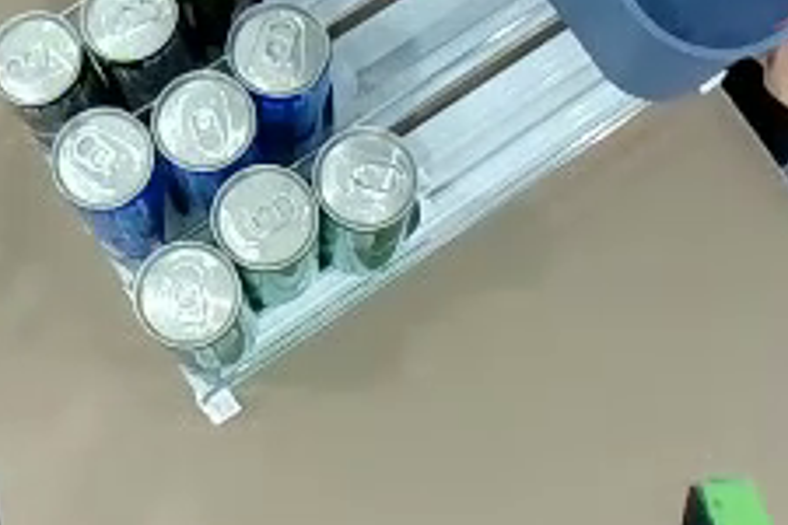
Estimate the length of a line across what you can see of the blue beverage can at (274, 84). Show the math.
Physical span ≈ 4.4 cm
Edge pixels: (243, 84), (330, 84)
Span in the image = 330 - 243 = 87 px
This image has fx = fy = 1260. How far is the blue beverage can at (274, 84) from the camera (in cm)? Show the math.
Distance = focal length · physical span / span in the image = 1260 · 4.4 / 87 = 63.7 cm
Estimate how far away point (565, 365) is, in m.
0.725
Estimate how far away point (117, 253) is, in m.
0.697
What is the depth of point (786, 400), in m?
0.717
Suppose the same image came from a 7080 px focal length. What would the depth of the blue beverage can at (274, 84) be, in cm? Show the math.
Distance = focal length · physical span / span in the image = 7080 · 4.4 / 87 = 358.1 cm
